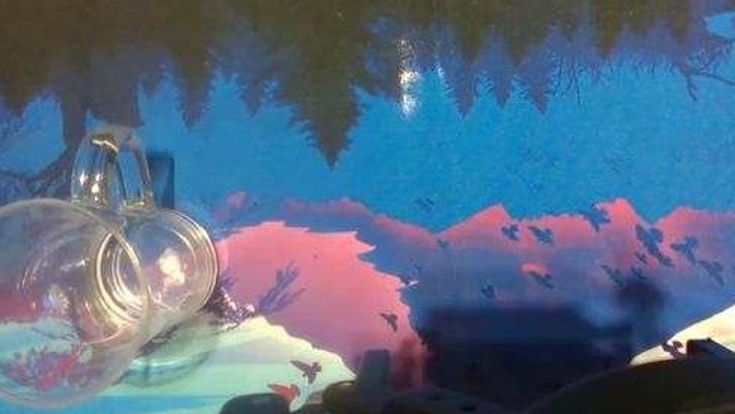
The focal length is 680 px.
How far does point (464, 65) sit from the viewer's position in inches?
16.47

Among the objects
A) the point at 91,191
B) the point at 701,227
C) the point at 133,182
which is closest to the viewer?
the point at 91,191

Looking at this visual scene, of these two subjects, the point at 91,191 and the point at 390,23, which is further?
the point at 390,23

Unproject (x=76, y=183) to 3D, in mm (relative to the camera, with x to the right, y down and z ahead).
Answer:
(-142, -12, 346)

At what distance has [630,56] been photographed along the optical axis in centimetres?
41.0

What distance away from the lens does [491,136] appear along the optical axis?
41.9 centimetres

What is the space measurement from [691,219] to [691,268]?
0.030 metres

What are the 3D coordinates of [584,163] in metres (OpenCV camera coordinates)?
(0.135, -0.027, 0.415)

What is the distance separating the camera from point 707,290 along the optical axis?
16.25 inches

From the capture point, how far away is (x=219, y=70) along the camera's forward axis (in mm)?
430

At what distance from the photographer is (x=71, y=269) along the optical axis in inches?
15.36

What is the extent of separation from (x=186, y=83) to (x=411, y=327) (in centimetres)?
20.6

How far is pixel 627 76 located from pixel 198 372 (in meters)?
0.324

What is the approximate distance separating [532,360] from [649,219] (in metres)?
0.114

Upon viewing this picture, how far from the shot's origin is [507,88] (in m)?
0.417

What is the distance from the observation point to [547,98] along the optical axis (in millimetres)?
415

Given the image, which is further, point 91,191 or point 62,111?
point 62,111

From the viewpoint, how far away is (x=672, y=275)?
0.414 meters

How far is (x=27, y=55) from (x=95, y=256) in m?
0.138

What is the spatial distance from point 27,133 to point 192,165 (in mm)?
103

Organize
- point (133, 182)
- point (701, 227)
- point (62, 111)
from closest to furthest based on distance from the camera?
point (133, 182)
point (701, 227)
point (62, 111)

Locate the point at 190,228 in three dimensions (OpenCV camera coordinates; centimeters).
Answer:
(-10.9, 1.3, 43.2)
